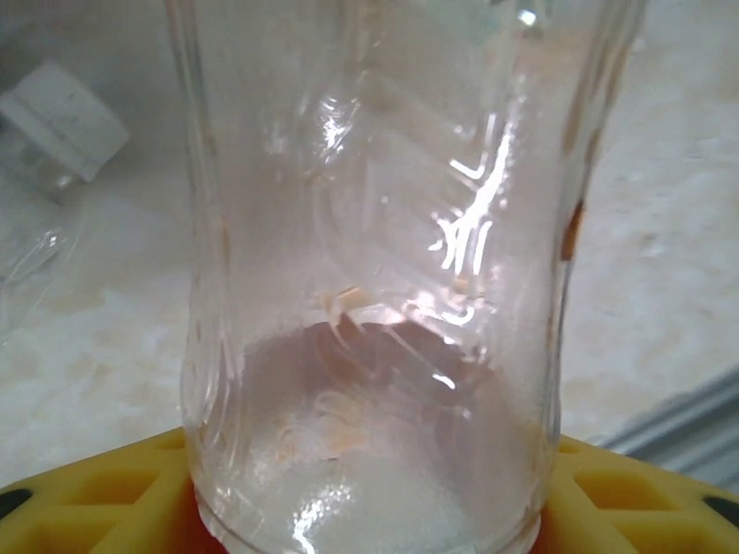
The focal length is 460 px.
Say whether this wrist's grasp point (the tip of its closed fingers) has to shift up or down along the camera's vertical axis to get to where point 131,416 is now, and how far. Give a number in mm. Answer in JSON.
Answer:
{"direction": "down", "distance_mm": 22}

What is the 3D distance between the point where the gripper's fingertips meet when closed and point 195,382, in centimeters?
11.9

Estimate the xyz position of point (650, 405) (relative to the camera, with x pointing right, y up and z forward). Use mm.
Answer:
(171, -74, 266)

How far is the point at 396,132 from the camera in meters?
0.196

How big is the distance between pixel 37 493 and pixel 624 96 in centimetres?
25.1

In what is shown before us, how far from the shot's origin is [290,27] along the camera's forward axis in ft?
0.565

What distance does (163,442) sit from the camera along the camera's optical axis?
0.265 feet

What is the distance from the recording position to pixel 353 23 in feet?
0.582

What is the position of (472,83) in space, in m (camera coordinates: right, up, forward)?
(0.049, 0.087, 0.199)

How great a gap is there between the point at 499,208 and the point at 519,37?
0.245ft

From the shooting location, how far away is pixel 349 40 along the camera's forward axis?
0.587ft

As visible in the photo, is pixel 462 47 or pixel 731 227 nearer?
pixel 462 47

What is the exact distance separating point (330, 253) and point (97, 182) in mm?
94

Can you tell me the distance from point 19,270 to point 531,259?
0.719 feet

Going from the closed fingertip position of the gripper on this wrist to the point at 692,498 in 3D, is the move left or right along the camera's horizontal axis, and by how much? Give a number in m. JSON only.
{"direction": "right", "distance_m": 0.046}

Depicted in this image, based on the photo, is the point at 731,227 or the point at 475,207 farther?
the point at 731,227

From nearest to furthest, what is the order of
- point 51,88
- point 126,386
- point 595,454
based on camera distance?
point 595,454, point 51,88, point 126,386

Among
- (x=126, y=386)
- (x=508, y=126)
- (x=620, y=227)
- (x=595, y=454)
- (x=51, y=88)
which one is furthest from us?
(x=620, y=227)

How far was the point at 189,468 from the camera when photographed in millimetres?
72

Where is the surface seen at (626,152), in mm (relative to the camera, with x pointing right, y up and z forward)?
(128, 62, 218)

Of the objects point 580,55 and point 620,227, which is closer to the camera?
point 580,55

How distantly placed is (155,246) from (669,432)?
0.306 metres

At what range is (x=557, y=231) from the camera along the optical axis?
0.738ft

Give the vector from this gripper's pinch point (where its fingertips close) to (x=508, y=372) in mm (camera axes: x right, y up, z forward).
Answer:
(77, -14, 146)

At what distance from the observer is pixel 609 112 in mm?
210

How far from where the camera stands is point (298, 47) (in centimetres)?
17.5
